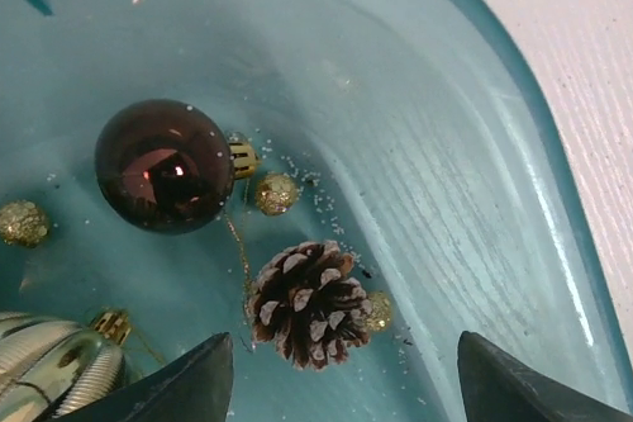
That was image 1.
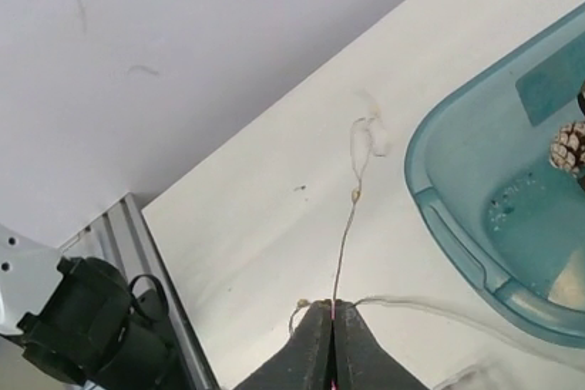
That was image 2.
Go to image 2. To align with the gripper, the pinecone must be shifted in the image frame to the left.
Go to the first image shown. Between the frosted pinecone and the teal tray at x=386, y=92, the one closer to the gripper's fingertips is the frosted pinecone.
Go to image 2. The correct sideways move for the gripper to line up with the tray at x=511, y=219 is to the right.
